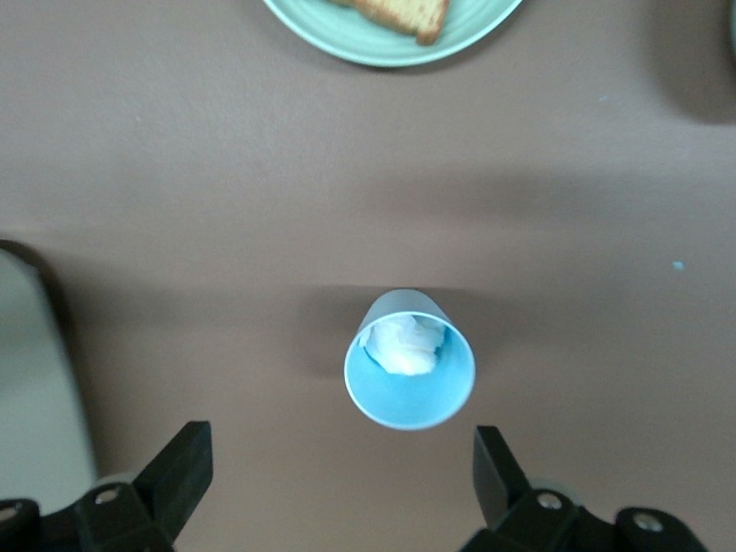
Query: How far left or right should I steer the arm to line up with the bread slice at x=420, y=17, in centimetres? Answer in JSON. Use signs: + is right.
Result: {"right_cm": 4.0}
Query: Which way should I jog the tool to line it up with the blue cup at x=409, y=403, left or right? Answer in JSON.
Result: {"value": "right"}
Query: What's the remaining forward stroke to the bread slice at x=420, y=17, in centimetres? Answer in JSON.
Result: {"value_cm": 12.7}
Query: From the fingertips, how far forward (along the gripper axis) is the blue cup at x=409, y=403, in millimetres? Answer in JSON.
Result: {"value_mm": 128}
